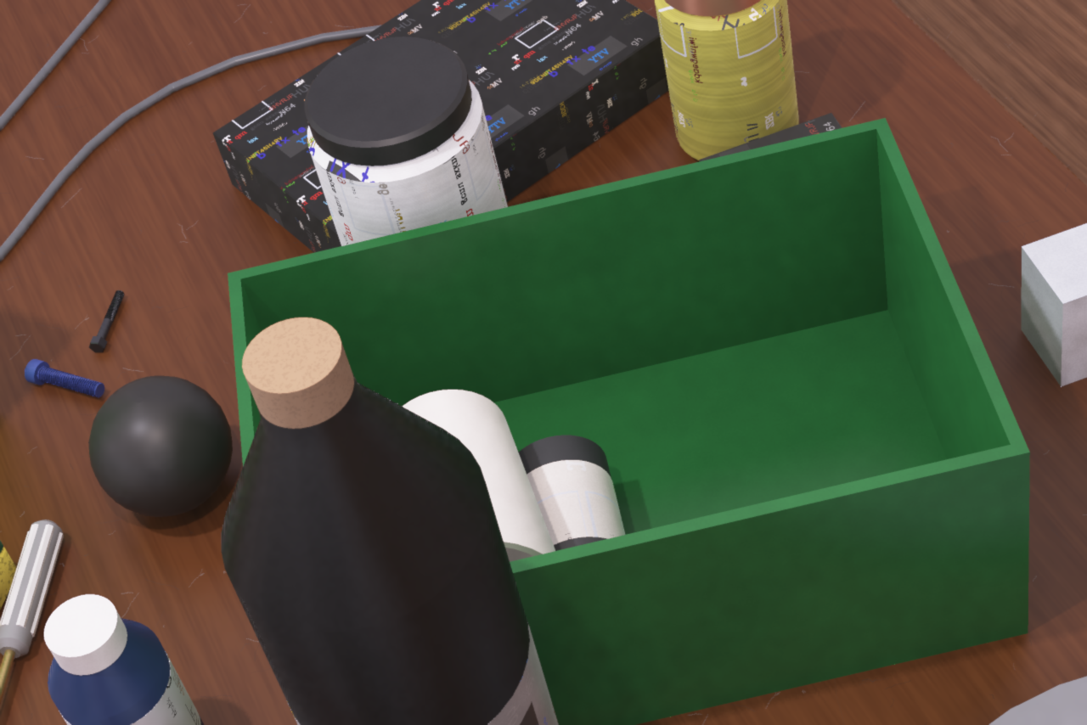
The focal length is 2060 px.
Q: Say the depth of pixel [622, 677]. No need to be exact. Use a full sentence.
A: The distance between the lens and pixel [622, 677] is 84 cm.
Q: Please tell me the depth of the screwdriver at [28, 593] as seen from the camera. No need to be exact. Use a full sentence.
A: From the look of it, the screwdriver at [28, 593] is 95 cm from the camera.
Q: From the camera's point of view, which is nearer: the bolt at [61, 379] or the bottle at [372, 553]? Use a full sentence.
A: Comparing the bolt at [61, 379] with the bottle at [372, 553], the nearer to the camera is the bottle.
